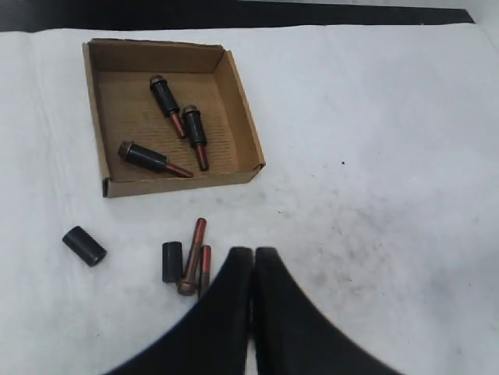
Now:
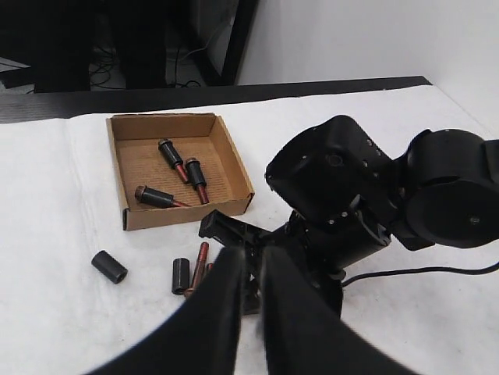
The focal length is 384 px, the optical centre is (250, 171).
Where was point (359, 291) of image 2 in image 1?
[366, 284]
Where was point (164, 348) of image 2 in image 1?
on the gripper
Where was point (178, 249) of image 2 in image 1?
[168, 224]
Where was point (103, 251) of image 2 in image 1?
[78, 228]
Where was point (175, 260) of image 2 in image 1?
[165, 243]
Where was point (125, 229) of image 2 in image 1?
[105, 196]
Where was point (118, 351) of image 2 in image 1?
[94, 351]
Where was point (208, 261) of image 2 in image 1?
[204, 242]
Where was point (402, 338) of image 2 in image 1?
[405, 337]
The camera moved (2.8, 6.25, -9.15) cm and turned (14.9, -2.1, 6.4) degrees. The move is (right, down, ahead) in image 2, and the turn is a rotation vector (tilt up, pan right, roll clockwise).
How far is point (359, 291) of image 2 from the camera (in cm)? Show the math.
In image 1: (366, 284)
Lens distortion: small
With the camera's turn undone = (366, 284) rotated by (-14.9, 2.1, -6.4) degrees = (416, 389)
Disparity in y = 389 - 291 = 98 px
Pixels from centre = 389 - 171 = 218 px
Depth = (focal length * move down - pixels from centre * move ahead) / disparity = (384 * 6.25 - 218 * (-9.15)) / 98 = (2400 - (-1994.7)) / 98 = 4394.7 / 98 = 44.8 cm
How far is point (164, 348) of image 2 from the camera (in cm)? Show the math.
In image 1: it moves with the camera, so can't triangulate
Depth by eye: about 6.5 cm
